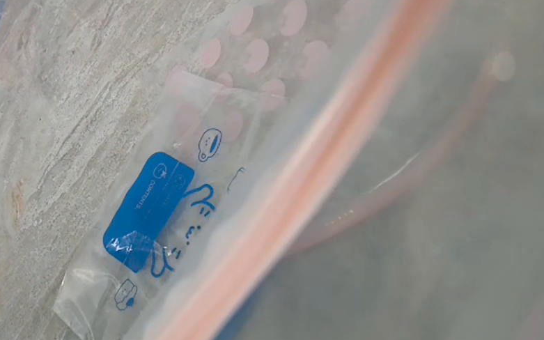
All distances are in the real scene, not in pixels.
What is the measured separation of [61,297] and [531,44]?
373 millimetres

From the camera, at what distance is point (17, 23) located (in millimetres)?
638

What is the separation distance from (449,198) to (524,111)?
5.8 cm

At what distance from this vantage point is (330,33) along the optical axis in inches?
15.17

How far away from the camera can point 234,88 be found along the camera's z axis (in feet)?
1.32

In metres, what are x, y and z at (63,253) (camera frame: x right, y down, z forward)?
(-0.196, 0.074, 0.410)

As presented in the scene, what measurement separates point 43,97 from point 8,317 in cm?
25.5

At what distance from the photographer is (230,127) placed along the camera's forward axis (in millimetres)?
388

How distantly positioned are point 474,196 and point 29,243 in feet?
1.24

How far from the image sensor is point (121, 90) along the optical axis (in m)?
0.47

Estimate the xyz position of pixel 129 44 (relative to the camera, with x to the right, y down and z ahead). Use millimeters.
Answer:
(-154, -127, 492)

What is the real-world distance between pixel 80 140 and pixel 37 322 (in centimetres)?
17.9

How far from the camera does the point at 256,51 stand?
0.41 metres

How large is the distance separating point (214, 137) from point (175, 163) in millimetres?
38

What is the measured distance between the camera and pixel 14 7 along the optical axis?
2.178 feet

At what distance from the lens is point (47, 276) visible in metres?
0.41

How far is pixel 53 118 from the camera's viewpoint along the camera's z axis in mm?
502

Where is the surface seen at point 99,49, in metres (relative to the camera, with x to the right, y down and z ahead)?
(-0.197, -0.131, 0.514)
